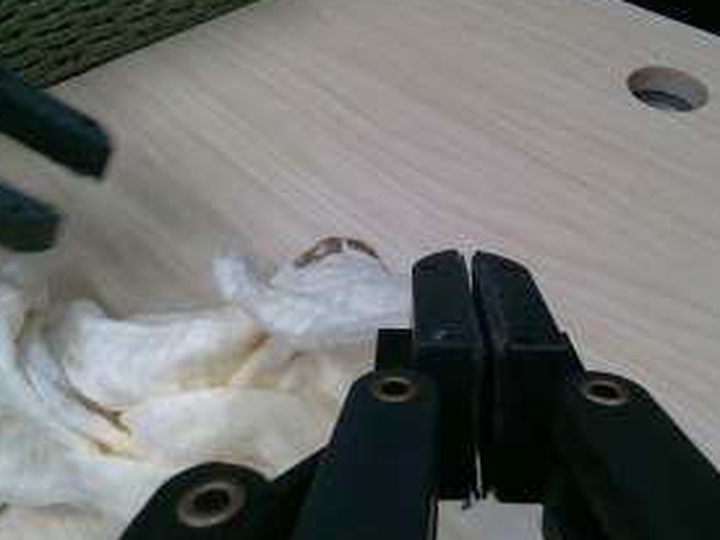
Question: Looking at this photo, what's the depth of the cloth at [144, 384] in centimeters?
Answer: 18.1cm.

Question: Of the surface at [666, 272] and the surface at [123, 45], which lies nearer to the camera?
Answer: The surface at [666, 272].

Question: does the camera sit more than 3cm from the surface at [572, 502]
Answer: Yes.

Question: Depth to the surface at [663, 183], please. Use centimeters.
Answer: 28.6cm.

Question: Depth check: which is nearer the camera, the surface at [105, 400] or the surface at [671, 356]?
Answer: The surface at [105, 400].

Question: Roughly how far is the surface at [105, 400] from the cloth at [144, 384] in the actual scene in centimeters?
Answer: 1.5cm.

Question: The surface at [69, 345] — depth in centimeters?
Answer: 19.4cm.

Question: Next, the distance between the surface at [666, 272] and the surface at [572, 502]. Use centimeters.
Answer: 21.9cm.

